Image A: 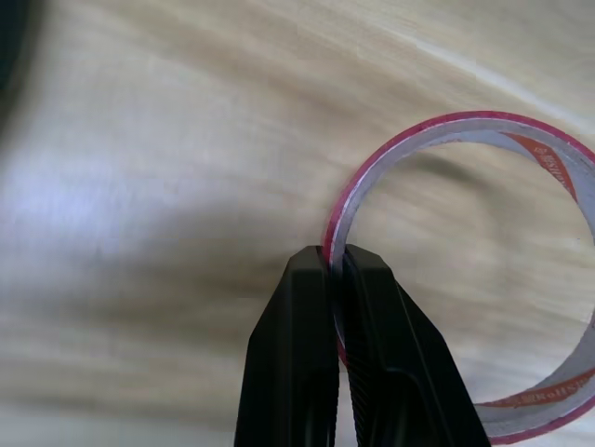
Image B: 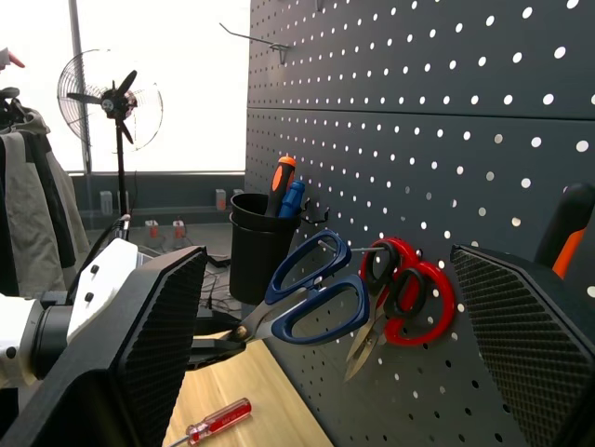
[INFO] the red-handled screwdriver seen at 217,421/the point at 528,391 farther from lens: The red-handled screwdriver seen at 217,421.
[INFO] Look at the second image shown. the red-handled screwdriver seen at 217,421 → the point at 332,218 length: 11 inches.
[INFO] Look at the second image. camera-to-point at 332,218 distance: 16 inches.
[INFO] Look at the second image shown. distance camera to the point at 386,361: 13 inches.
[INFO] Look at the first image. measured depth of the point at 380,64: 5 inches.
